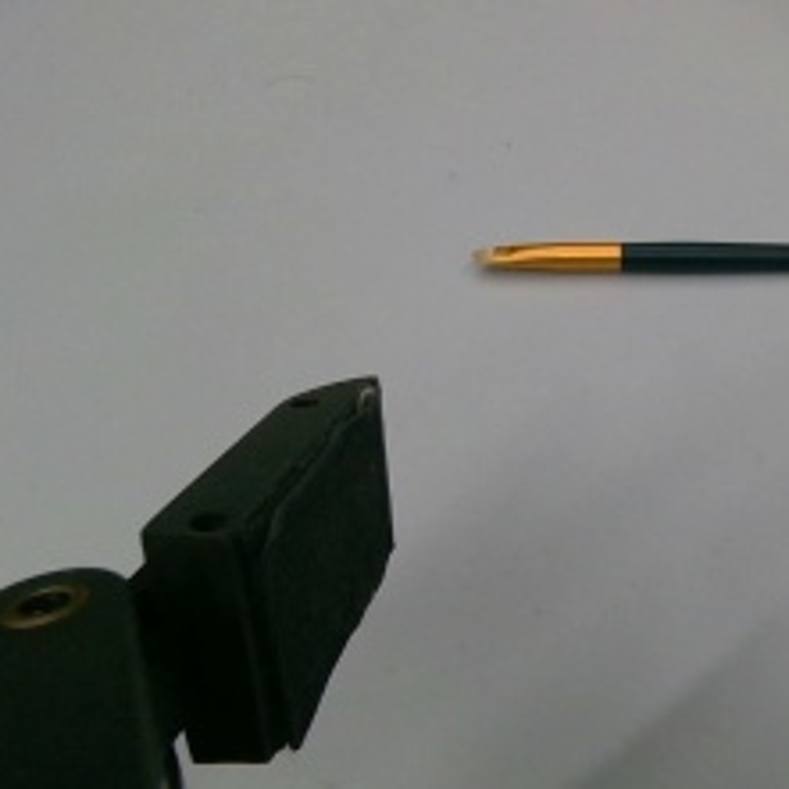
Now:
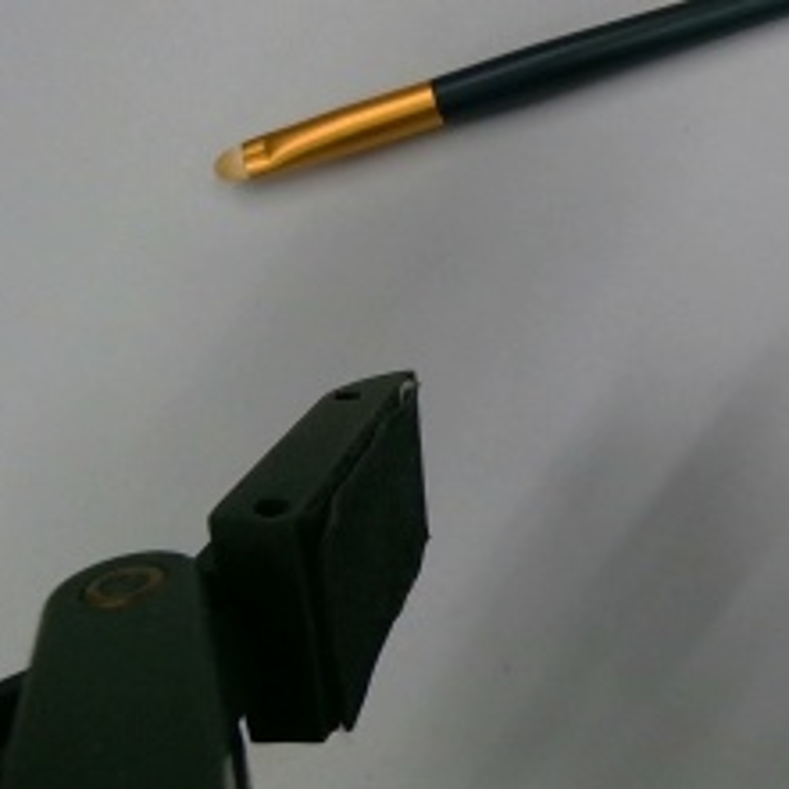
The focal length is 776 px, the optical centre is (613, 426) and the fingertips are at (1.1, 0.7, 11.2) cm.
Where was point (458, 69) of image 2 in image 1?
[641, 242]
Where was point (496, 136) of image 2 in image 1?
[649, 285]
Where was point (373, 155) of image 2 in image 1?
[569, 275]
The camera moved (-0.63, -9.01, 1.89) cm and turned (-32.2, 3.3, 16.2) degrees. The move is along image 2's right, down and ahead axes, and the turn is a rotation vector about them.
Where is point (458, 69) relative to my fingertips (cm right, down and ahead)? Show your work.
Same point in image 1: (641, 242)
Lens distortion: small
Corrected for the turn = (641, 242) rotated by (32.2, -3.3, -16.2) degrees = (446, -351)
Disparity in y = -351 - 69 = -420 px
Pixels from centre = -351 - 426 = -777 px
Depth = (focal length × move down - pixels from centre × move ahead) / disparity = (776 × (-9.01) - (-777) × 1.89) / (-420) = (-6991.76 - (-1468.53)) / (-420) = -5523.23 / (-420) = 13.2 cm
Right of the camera = (x - centre x) × depth / focal length = (458 - 613) × 13.2 / 776 = -2.6 cm
Down from the camera = (y - centre y) × depth / focal length = (69 - 426) × 13.2 / 776 = -6.1 cm
Offset = (right, down, depth) - fingertips = (-2.6, -6.1, 13.2) - (1.1, 0.7, 11.2) = (-3.7, -6.8, 2.0) cm
Between the fingers? no
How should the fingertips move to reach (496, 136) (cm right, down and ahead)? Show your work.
Same point in image 1: (649, 285)
Lens distortion: small
Corrected for the turn = (649, 285) rotated by (32.2, -3.3, -16.2) degrees = (477, -277)
Disparity in y = -277 - 136 = -413 px
Pixels from centre = -277 - 426 = -703 px
Depth = (focal length × move down - pixels from centre × move ahead) / disparity = (776 × (-9.01) - (-703) × 1.89) / (-413) = (-6991.76 - (-1328.67)) / (-413) = -5663.09 / (-413) = 13.7 cm
Right of the camera = (x - centre x) × depth / focal length = (496 - 613) × 13.7 / 776 = -2.1 cm
Down from the camera = (y - centre y) × depth / focal length = (136 - 426) × 13.7 / 776 = -5.1 cm
Offset = (right, down, depth) - fingertips = (-2.1, -5.1, 13.7) - (1.1, 0.7, 11.2) = (-3.2, -5.8, 2.5) cm
Between the fingers? no
